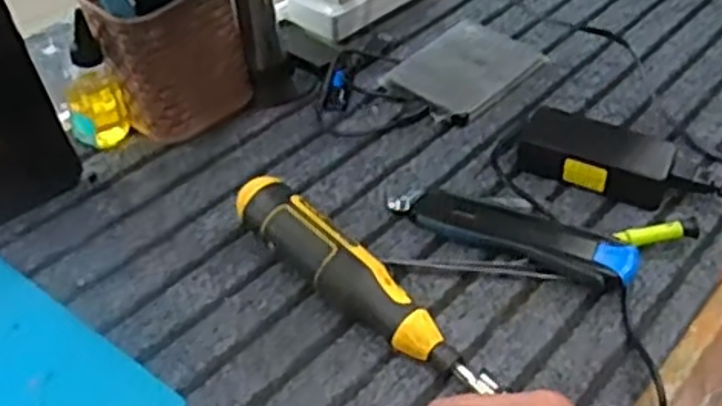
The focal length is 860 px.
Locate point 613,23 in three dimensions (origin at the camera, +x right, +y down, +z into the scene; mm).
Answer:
(237, -168, 768)

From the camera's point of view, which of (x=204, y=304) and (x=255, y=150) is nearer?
(x=204, y=304)

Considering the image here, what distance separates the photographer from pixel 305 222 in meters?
0.54

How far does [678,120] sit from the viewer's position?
0.64 metres

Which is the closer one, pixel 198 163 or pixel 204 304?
pixel 204 304

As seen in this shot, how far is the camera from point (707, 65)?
714 mm

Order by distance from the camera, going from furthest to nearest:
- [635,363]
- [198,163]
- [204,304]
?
[198,163], [204,304], [635,363]

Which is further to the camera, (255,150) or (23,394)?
(255,150)

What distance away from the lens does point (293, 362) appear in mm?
507

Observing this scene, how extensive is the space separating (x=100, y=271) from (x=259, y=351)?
12.0 centimetres

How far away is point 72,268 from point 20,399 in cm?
9.1

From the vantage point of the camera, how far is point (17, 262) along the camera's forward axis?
0.58 meters

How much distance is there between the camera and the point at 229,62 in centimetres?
65.5

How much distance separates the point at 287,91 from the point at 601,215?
0.27 meters

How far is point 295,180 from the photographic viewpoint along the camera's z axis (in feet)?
2.03

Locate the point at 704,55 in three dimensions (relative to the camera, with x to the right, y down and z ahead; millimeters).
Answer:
(309, -132, 727)

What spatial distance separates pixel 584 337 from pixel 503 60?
0.28 meters

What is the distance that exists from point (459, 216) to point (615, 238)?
0.345 feet

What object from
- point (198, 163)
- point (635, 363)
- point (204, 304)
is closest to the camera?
point (635, 363)

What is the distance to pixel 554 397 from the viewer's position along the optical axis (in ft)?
1.27

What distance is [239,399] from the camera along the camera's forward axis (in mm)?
491

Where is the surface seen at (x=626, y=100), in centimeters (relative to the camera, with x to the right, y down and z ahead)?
(21.7, -8.4, 67.3)

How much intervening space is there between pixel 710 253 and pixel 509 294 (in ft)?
0.47
